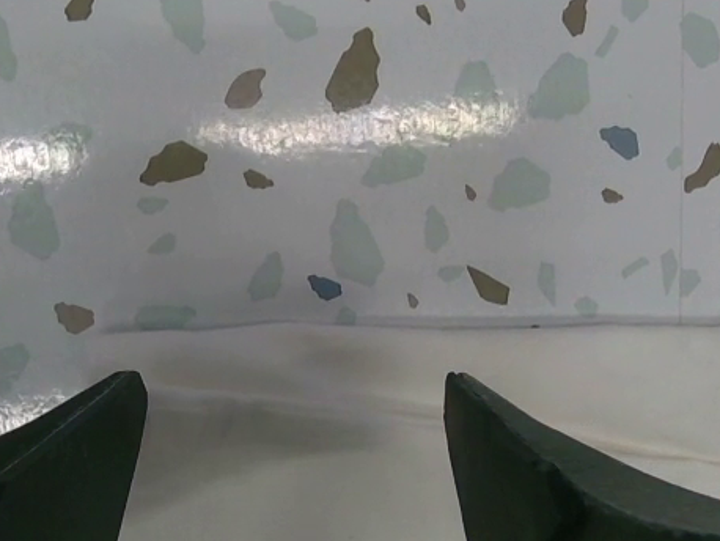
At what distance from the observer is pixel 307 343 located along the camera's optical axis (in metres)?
0.188

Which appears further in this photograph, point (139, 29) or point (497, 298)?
point (497, 298)

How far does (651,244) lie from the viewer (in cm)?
21.4

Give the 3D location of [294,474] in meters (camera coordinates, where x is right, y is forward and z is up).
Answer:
(-0.021, 0.193, -0.065)

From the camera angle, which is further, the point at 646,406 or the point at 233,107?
the point at 646,406

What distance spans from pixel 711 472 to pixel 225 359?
18.7cm

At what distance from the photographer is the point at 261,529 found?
0.632ft

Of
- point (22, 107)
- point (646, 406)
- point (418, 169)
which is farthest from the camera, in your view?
point (646, 406)

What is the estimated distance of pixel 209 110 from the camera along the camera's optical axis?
172 millimetres

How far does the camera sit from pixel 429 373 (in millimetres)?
200

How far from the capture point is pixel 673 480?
0.230 metres

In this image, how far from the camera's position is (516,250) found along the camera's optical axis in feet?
0.662

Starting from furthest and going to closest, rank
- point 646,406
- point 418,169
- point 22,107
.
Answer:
point 646,406 > point 418,169 > point 22,107

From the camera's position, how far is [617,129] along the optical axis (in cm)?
20.5

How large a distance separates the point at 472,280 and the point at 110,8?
132 millimetres

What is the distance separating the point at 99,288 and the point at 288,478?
8.3 centimetres

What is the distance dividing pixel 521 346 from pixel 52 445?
153 millimetres

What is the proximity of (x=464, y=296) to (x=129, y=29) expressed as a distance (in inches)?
4.97

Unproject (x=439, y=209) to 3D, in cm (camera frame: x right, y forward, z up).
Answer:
(2.4, 19.3, 1.9)

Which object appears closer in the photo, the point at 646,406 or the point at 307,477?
the point at 307,477

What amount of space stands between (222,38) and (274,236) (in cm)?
5.7

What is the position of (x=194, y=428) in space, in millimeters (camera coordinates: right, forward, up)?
(-50, 183, -48)

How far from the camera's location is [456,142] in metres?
0.191
